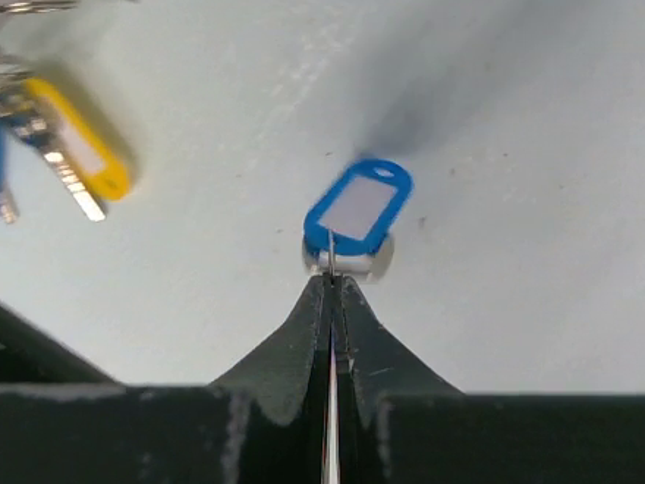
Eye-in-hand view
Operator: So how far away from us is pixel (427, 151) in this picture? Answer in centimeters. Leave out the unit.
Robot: 19
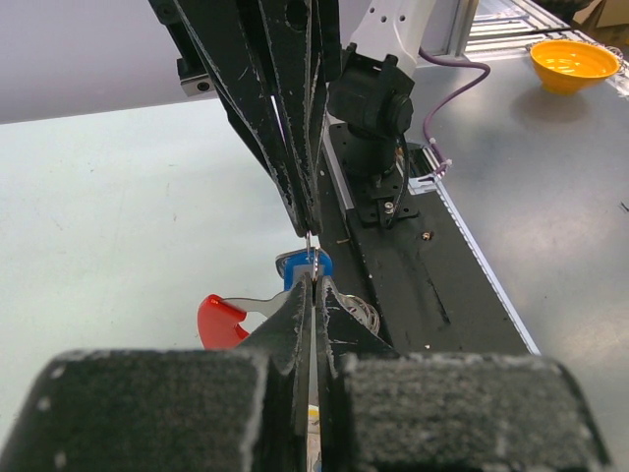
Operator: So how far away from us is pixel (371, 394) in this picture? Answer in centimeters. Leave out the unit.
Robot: 3
